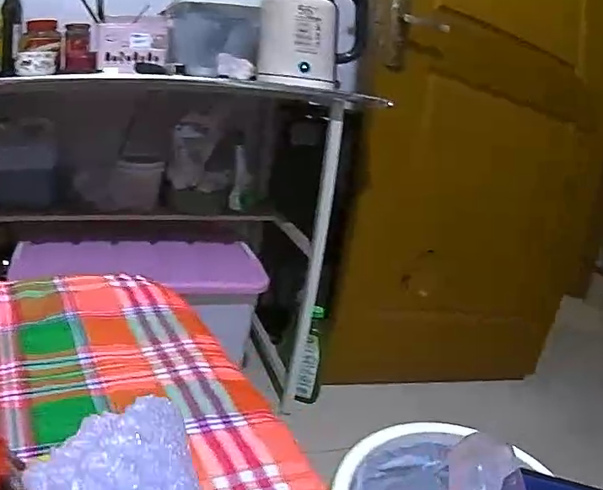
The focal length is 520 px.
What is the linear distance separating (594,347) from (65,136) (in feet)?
7.20

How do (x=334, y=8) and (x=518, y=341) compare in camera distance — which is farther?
(x=518, y=341)

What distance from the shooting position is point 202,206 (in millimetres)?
1213

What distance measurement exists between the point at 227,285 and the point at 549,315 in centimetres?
109.4

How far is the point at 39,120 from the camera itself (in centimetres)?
106.1

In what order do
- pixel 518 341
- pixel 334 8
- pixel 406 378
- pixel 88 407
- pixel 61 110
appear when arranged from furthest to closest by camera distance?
pixel 518 341, pixel 406 378, pixel 61 110, pixel 334 8, pixel 88 407

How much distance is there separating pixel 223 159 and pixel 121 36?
381mm

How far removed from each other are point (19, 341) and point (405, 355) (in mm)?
1134

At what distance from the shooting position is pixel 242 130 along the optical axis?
1307 mm

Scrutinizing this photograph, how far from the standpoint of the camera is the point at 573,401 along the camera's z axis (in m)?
1.54

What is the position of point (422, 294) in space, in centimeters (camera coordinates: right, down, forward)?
(31.2, 11.4, 131.0)

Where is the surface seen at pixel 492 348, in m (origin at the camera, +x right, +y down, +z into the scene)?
(0.587, 0.273, 1.478)

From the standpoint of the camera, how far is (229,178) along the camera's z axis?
48.30 inches

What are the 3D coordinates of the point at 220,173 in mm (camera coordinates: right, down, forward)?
(-183, -171, 1212)

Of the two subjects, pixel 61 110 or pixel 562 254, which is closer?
pixel 61 110

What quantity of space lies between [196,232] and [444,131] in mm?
654

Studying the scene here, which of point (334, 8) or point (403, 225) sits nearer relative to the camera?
point (334, 8)

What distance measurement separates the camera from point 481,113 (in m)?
1.20

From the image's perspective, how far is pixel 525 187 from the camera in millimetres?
1318

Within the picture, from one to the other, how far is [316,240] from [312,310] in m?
0.19

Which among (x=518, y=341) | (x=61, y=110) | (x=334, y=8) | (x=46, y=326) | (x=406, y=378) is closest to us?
(x=46, y=326)

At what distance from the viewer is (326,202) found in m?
1.01

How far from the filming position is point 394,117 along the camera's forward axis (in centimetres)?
112.3
